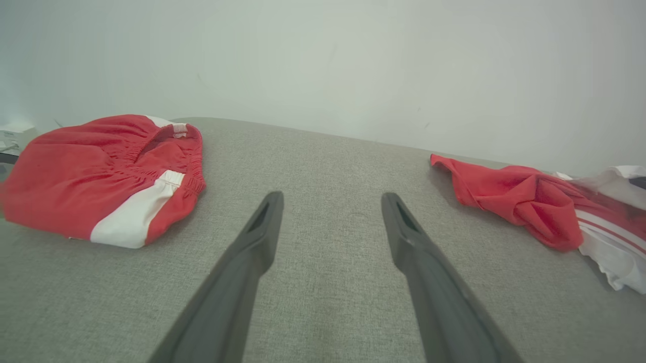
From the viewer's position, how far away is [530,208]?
26.8 cm

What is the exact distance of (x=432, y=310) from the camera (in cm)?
6.5

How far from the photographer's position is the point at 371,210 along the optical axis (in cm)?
27.9

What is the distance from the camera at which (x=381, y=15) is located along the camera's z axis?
51.7 cm

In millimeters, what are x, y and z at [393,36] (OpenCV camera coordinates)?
(154, -350, 536)

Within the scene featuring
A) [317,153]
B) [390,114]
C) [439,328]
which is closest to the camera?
[439,328]

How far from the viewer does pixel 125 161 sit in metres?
0.280

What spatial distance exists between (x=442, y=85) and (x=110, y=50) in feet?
2.715

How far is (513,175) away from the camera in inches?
11.47

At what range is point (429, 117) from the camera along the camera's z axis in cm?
62.6

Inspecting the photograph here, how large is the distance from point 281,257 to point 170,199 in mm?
116

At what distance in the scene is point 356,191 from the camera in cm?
30.4

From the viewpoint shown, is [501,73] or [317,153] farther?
[501,73]

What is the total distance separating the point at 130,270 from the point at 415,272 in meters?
0.224

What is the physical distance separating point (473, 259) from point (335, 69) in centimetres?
51.1

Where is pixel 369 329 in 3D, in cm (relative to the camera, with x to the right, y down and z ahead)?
(3.4, 10.4, 18.3)

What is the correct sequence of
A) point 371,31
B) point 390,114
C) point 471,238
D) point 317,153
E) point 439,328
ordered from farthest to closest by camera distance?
point 390,114, point 371,31, point 317,153, point 471,238, point 439,328

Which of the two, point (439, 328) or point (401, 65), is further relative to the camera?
point (401, 65)

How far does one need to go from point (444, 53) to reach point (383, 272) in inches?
21.91

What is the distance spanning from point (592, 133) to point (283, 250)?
2.889 ft

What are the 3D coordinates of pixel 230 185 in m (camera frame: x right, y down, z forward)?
(-0.112, -0.009, 0.290)

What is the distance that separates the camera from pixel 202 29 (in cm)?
54.9

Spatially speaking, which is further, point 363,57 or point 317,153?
point 363,57
